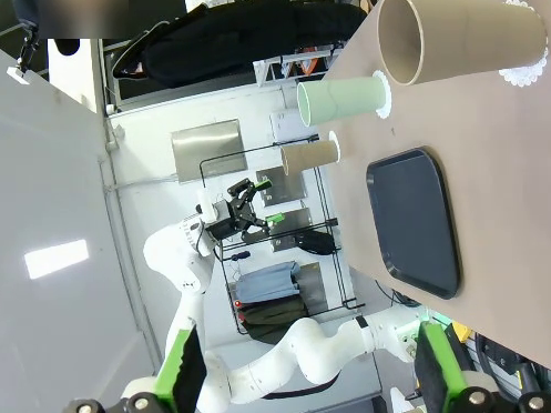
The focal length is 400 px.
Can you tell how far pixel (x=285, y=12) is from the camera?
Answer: 89.5 in
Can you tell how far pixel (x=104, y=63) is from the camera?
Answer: 172.5 in
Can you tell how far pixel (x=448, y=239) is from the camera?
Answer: 23.3 in
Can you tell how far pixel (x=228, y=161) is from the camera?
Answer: 171.6 in
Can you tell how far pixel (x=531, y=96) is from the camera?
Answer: 13.9 in
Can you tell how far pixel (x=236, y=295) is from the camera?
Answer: 169.6 in
